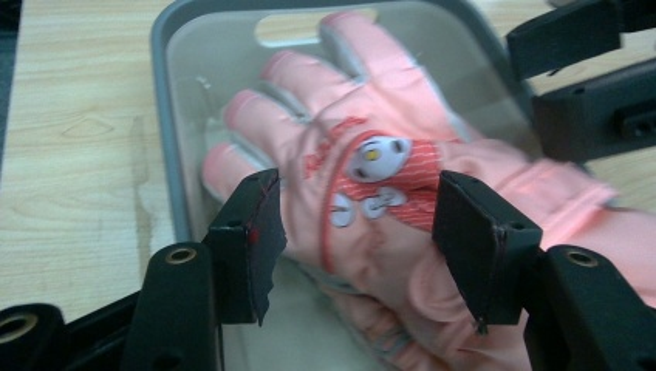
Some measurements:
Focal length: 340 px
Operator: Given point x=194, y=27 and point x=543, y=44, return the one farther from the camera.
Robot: point x=194, y=27
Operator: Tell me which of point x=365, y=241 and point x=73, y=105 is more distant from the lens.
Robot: point x=73, y=105
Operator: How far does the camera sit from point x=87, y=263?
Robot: roughly 193 millimeters
